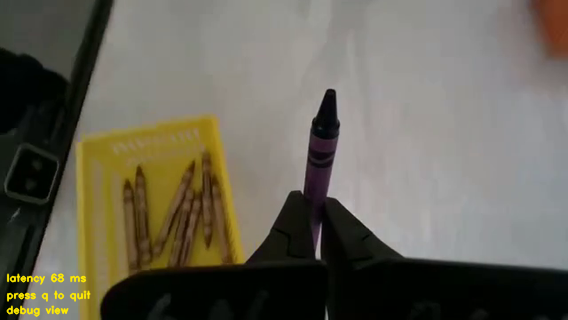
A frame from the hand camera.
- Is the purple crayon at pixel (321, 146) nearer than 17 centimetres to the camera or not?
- Yep
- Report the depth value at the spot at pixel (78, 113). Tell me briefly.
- 28.7 centimetres.
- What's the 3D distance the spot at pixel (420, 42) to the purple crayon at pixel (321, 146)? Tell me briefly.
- 36.2 centimetres
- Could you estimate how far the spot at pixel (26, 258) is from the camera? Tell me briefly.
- Around 23.5 centimetres.
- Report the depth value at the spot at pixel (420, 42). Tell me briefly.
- The camera is 37.5 centimetres from the spot at pixel (420, 42).
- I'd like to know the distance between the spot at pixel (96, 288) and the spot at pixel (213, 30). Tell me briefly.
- About 29.1 centimetres.
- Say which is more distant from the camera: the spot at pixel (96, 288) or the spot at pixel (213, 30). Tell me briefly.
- It's the spot at pixel (213, 30).
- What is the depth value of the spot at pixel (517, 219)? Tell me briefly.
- The camera is 30.0 centimetres from the spot at pixel (517, 219).
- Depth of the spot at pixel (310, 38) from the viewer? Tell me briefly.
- The camera is 35.8 centimetres from the spot at pixel (310, 38).
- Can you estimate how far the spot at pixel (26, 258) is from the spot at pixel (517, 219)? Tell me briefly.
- Roughly 46.6 centimetres.
